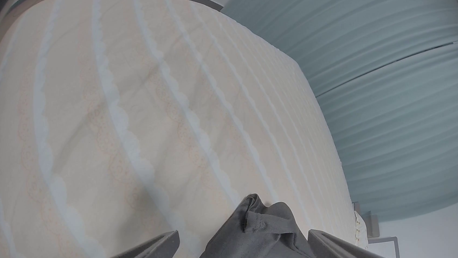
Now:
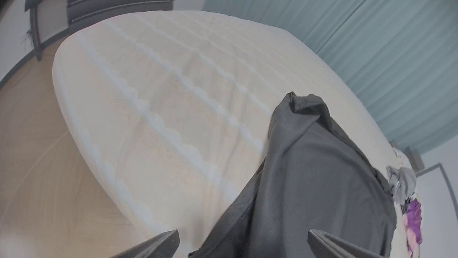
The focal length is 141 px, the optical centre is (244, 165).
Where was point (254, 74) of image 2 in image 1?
[203, 158]
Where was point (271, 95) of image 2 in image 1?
[215, 208]
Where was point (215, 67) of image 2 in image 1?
[123, 145]
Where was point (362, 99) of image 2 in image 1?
[342, 157]
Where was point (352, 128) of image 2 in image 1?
[320, 218]
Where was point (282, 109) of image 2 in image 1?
[219, 247]
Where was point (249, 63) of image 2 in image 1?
[208, 126]
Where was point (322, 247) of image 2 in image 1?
on the gripper
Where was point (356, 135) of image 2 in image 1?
[321, 226]
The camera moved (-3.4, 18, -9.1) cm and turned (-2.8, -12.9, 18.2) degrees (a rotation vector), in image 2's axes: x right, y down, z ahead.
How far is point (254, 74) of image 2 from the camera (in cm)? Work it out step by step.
In image 1: (203, 158)
Lens distortion: too large to triangulate
Estimated depth ≈ 26.0 cm
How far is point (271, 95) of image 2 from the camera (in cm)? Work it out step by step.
In image 1: (215, 208)
Lens distortion: too large to triangulate
Estimated depth ≈ 25.2 cm
